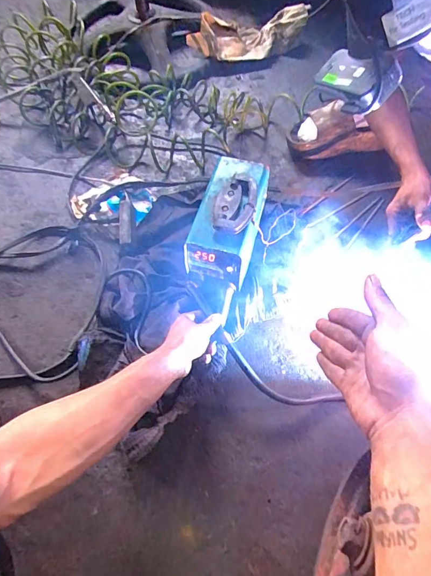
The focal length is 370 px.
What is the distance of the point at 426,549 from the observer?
0.722 feet

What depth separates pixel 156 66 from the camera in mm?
993

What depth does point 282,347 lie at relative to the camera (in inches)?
27.03

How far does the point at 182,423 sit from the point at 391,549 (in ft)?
1.385

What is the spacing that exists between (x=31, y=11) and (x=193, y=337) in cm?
131.6

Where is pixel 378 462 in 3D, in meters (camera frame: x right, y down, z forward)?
(0.114, 0.120, 0.262)

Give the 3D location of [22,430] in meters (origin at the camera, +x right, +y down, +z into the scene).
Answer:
(-0.194, 0.142, 0.390)

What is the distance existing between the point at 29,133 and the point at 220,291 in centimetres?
67.9

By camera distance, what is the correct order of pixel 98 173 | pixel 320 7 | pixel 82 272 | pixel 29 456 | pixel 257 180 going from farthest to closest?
pixel 320 7
pixel 98 173
pixel 82 272
pixel 257 180
pixel 29 456

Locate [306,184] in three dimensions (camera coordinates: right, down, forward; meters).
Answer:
(0.217, -0.246, 0.851)

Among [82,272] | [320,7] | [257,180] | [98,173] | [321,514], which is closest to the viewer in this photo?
[321,514]

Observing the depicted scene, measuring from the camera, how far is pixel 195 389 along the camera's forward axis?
637mm

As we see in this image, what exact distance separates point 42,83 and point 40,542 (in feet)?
3.153

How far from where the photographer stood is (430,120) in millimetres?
955

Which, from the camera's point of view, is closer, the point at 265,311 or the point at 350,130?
the point at 265,311

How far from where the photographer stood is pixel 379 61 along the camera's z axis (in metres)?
0.348

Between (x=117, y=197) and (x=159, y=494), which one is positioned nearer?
(x=159, y=494)

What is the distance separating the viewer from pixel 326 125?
83.0 centimetres

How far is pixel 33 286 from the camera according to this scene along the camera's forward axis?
2.484 ft

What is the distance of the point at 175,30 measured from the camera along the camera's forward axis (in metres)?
1.058

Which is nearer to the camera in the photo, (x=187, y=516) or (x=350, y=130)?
(x=187, y=516)

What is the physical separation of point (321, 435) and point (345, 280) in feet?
0.991

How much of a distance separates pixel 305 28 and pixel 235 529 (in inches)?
46.90
